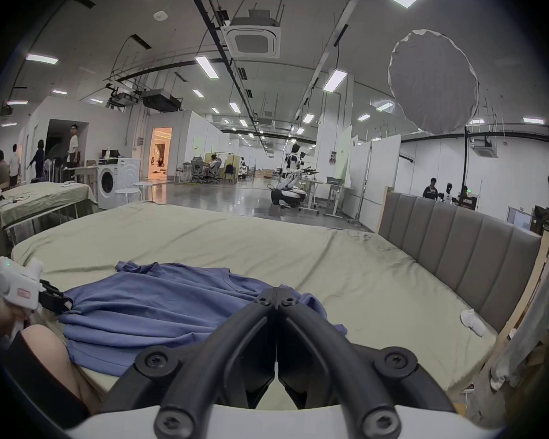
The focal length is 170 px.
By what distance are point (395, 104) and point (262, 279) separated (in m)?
9.558

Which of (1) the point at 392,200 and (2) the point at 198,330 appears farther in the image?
(1) the point at 392,200

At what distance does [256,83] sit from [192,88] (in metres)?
3.357

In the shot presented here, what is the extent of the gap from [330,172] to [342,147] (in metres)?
2.085

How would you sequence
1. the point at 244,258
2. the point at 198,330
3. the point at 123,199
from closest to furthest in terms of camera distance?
the point at 198,330
the point at 244,258
the point at 123,199

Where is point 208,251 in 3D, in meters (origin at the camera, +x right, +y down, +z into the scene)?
(-0.251, 0.121, 0.626)

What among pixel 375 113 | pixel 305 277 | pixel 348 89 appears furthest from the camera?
pixel 375 113

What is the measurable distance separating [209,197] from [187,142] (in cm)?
401.3

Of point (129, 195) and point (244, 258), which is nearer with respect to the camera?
point (244, 258)

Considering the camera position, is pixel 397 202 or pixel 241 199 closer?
pixel 397 202

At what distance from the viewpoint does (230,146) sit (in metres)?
7.921

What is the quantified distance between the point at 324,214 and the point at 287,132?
6.120m

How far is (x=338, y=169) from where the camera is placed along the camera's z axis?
410.1cm

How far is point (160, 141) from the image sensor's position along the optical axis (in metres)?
6.483

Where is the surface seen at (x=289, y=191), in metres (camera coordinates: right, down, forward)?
(0.384, -0.722, 4.417)

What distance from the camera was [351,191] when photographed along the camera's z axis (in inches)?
156.62

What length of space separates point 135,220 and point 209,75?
16.998ft

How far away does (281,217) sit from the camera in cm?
330.6

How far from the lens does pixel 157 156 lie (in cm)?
666.4

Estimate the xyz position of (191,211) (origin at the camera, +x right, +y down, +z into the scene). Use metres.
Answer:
(-0.575, -0.057, 1.126)

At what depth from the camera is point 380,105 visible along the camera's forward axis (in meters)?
6.052

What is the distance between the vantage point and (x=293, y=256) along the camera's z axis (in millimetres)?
698

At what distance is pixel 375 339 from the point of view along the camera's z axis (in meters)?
0.301
